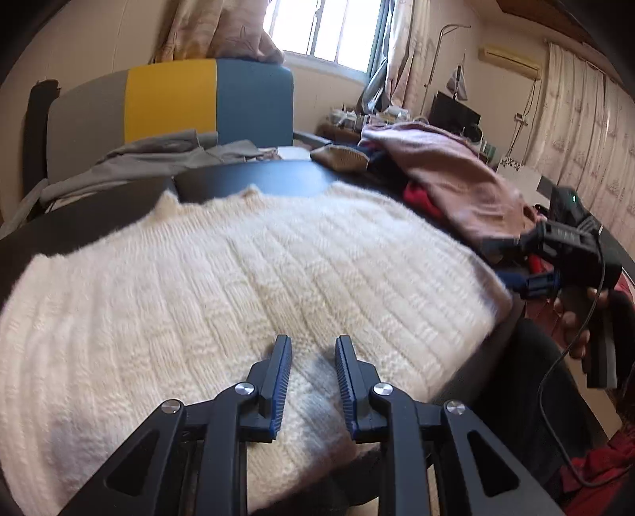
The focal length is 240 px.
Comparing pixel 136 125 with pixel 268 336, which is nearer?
pixel 268 336

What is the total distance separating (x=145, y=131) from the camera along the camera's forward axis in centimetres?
62.3

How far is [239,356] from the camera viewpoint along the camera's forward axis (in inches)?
5.07

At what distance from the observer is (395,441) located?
0.05 m

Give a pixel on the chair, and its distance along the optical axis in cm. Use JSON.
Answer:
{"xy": [171, 103], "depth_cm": 63.0}

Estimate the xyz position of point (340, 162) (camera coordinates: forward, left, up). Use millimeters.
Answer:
(512, -65, 261)

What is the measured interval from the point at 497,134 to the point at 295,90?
2.57 metres

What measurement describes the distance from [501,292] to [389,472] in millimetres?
208

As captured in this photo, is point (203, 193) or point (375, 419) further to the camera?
point (203, 193)

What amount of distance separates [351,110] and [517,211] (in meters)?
1.38

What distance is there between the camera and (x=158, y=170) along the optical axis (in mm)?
571

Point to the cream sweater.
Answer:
[246,286]

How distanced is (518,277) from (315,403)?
0.921ft

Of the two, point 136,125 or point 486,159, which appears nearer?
point 136,125

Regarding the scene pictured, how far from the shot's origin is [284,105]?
0.92 metres

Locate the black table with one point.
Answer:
[91,226]

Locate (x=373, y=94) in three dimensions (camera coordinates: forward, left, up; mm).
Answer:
(1315, -427, 1271)

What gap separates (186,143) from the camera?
66.6cm

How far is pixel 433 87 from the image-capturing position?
1492 mm

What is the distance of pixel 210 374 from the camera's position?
11.8 centimetres
